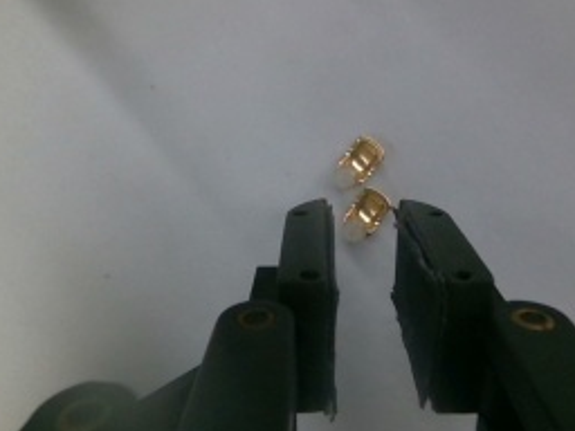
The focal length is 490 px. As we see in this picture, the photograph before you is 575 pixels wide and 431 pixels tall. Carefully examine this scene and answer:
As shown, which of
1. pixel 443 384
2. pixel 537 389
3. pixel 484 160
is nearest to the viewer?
pixel 537 389

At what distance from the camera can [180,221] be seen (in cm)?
13.8

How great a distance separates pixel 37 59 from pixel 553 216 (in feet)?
0.498

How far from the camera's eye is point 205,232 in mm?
137

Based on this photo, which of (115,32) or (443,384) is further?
(115,32)

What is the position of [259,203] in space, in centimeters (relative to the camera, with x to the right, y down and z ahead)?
(-0.7, -0.3, 13.6)

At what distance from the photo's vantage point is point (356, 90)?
0.134m

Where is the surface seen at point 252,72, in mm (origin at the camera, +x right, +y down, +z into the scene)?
(-9, -40, 137)

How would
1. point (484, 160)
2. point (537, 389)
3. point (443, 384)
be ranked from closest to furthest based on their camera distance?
point (537, 389), point (443, 384), point (484, 160)

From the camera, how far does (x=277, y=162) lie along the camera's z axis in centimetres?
13.6

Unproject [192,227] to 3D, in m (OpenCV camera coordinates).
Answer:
(-0.026, 0.003, 0.138)

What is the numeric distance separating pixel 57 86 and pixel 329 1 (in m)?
0.081

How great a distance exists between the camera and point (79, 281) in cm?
14.1

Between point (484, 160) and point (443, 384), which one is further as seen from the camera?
point (484, 160)

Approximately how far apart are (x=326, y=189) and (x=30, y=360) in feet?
0.315

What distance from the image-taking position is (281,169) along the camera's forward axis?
136 mm

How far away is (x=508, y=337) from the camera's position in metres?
0.065

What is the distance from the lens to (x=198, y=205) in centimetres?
13.8

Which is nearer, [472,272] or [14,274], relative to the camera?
[472,272]

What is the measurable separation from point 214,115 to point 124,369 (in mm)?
75

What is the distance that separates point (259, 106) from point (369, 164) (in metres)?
0.035

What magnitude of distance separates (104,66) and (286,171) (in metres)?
0.061

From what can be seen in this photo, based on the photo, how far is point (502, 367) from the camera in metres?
0.066
